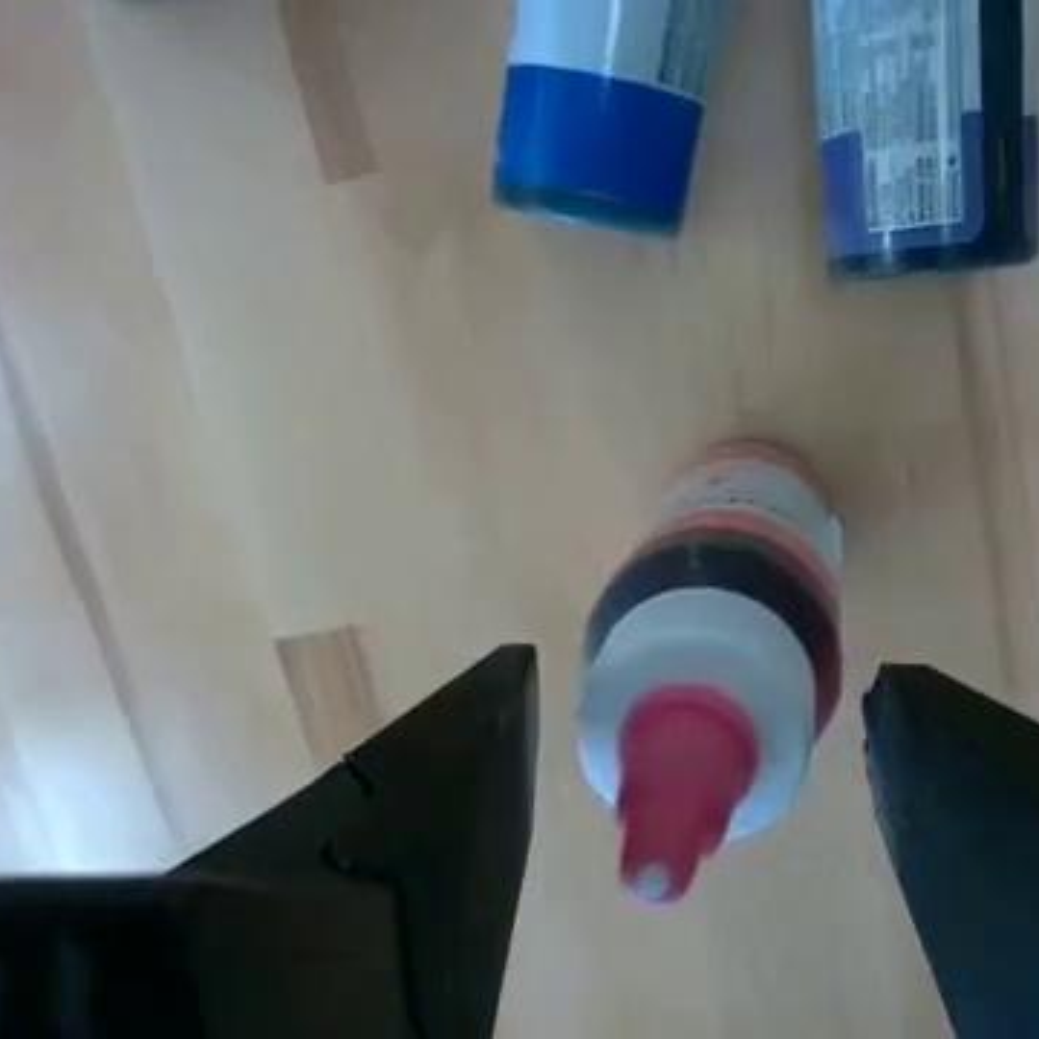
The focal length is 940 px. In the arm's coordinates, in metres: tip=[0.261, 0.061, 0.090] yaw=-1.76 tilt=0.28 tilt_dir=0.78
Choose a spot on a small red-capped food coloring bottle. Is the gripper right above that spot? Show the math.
Small red-capped food coloring bottle: at (708, 650)
Spot straight below the gripper: (709, 694)
Gap right in the picture ≈ 0.002 m
Gap up in the picture ≈ 0.010 m
Picture right, in the arm's axes = (cos(yaw), sin(yaw)) = (cos(-1.76), sin(-1.76)) = (-0.188, -0.982)
Picture up, in the arm's axes = (-sin(yaw), cos(yaw)) = (0.982, -0.188)
Move = gap right · picture right + gap up · picture up = 0.002 · (-0.188, -0.982) + 0.010 · (0.982, -0.188) = (0.009, -0.004) m
Target = tip + move = (0.261, 0.061) + (0.009, -0.004) = (0.270, 0.057) m
Distance to move = √(0.009² + (-0.004)²) = 0.010 m
Lined up (within 0.02 m)? 0.010 < 0.02, so yes
